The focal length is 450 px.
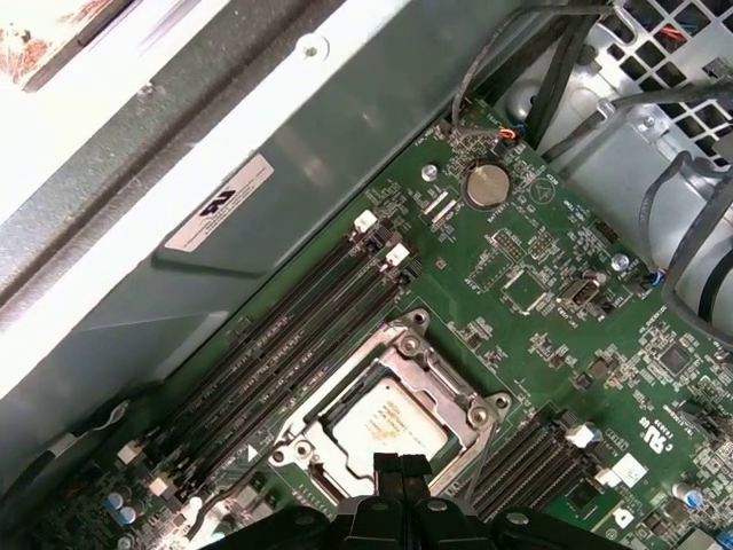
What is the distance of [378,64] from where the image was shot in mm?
115

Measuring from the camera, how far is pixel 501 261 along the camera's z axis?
0.216m

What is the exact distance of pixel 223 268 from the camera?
151 millimetres

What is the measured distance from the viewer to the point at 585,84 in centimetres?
23.4

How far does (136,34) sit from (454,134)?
18.0 cm

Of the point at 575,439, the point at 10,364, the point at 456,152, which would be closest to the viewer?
the point at 10,364

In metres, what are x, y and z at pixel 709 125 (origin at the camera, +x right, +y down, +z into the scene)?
(0.160, -0.073, 0.209)

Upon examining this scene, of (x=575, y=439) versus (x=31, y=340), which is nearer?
(x=31, y=340)

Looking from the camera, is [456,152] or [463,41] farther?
[456,152]

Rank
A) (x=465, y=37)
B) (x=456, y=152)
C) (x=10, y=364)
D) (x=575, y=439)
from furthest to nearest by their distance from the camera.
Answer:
(x=456, y=152) > (x=575, y=439) > (x=465, y=37) > (x=10, y=364)

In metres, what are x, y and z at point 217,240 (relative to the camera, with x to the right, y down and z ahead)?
(-0.041, -0.011, 0.123)

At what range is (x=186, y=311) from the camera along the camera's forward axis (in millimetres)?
156

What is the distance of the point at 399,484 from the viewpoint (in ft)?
0.408

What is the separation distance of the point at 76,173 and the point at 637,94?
24.8 cm

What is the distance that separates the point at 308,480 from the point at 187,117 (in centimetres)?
19.0

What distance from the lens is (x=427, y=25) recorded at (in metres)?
0.120

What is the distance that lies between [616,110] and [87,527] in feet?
1.096

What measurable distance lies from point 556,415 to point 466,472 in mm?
50

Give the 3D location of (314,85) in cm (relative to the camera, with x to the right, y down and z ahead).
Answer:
(-0.8, -3.0, 6.8)

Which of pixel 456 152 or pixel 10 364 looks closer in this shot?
pixel 10 364

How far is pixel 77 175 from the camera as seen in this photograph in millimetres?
66

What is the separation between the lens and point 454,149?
0.217 meters

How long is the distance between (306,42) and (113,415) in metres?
0.188
